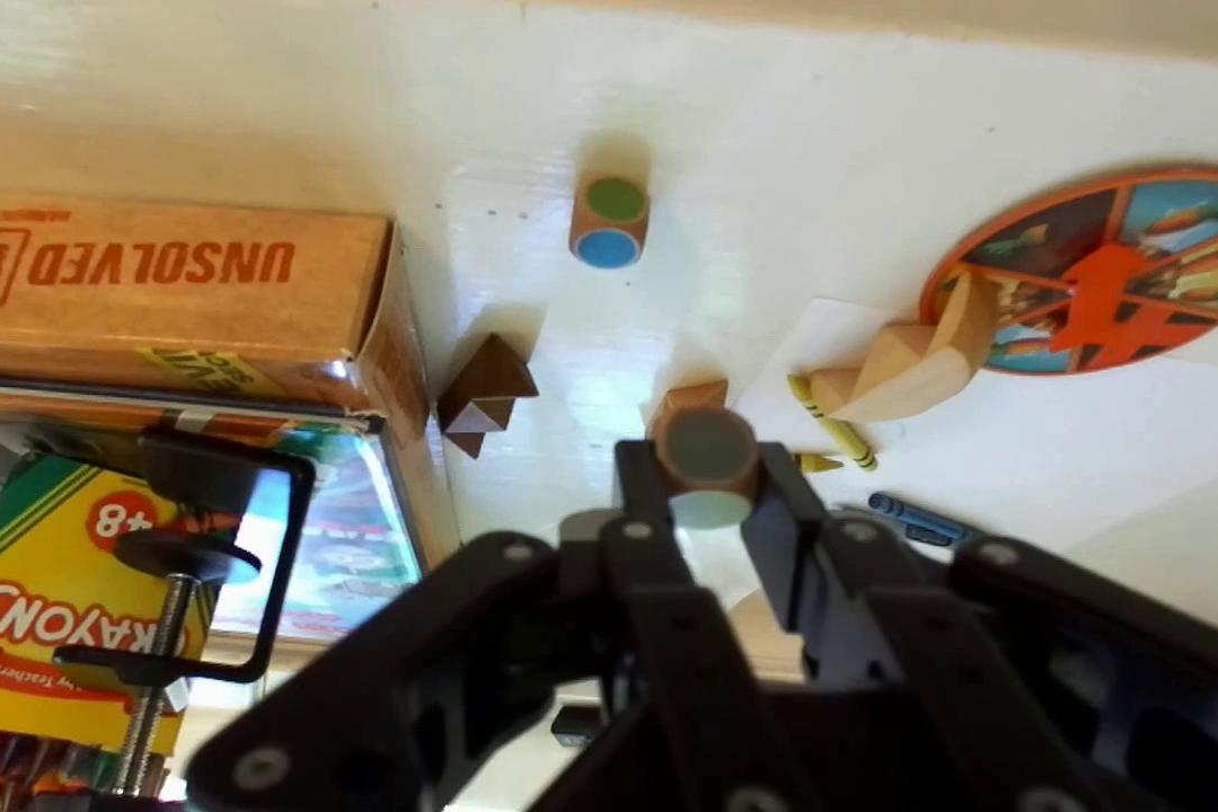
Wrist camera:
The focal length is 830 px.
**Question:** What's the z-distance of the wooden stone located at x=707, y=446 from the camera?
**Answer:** About 15.9 cm.

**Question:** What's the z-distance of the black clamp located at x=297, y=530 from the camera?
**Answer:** About 25.7 cm.

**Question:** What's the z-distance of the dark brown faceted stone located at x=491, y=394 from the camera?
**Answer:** About 30.1 cm.

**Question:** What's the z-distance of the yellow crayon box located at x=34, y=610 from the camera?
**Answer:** About 25.5 cm.

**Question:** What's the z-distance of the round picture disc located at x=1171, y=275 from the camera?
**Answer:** About 24.4 cm.

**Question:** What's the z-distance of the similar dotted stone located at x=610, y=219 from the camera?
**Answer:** About 22.0 cm.

